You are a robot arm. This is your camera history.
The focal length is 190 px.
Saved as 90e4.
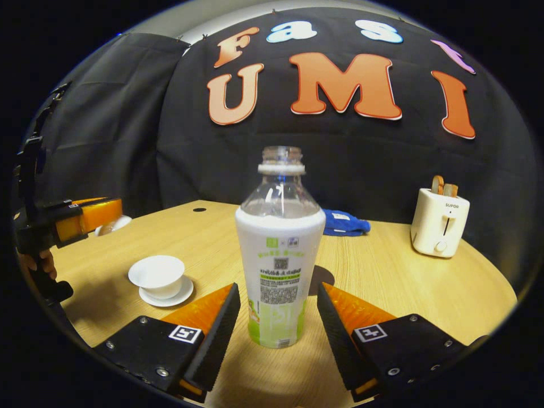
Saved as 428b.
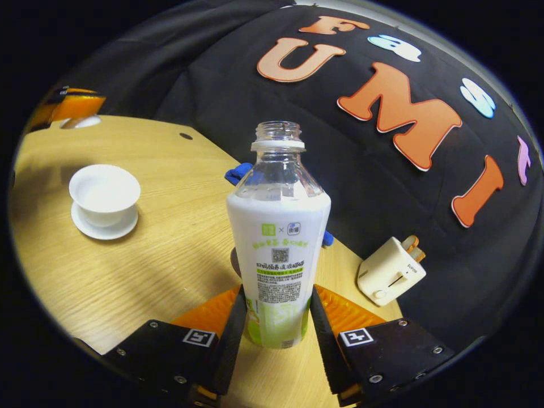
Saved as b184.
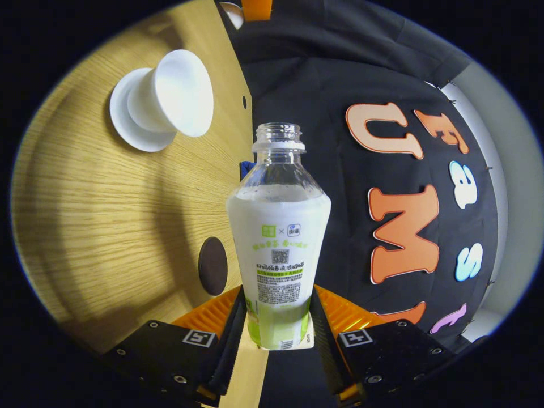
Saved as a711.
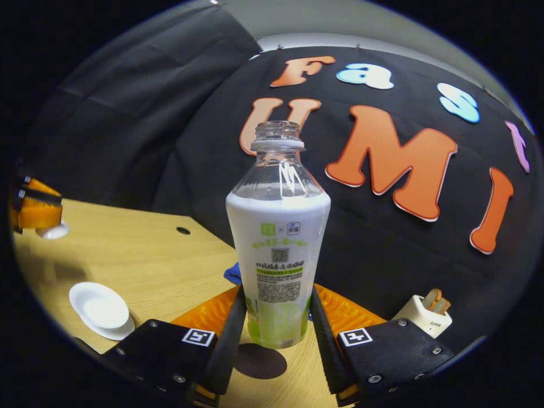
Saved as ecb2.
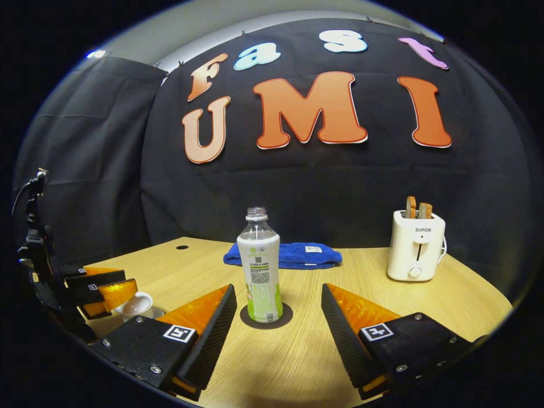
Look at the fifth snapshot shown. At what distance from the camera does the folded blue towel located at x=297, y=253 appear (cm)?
36.5 cm
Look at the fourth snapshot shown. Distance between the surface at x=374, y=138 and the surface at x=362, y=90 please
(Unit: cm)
17.7 cm
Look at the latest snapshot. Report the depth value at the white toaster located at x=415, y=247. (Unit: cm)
20.4 cm
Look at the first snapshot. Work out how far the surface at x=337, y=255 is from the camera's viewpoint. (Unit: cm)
26.5 cm
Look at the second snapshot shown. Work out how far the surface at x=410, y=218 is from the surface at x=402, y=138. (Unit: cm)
19.8 cm
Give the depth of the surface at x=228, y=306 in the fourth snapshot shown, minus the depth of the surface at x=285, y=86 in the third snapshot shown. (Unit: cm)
-34.5 cm
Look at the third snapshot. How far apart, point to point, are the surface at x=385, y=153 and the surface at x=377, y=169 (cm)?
5.8 cm
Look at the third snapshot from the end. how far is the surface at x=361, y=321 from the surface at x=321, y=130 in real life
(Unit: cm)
45.0 cm
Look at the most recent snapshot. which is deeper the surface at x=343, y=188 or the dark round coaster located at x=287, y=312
the surface at x=343, y=188
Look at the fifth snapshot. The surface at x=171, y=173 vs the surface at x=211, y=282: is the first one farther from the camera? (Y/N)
Y
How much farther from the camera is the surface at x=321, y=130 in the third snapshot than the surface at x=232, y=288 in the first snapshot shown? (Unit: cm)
28.4 cm
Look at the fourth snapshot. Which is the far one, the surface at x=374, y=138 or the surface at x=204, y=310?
the surface at x=374, y=138
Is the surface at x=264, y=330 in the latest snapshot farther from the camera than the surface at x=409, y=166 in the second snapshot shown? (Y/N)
N
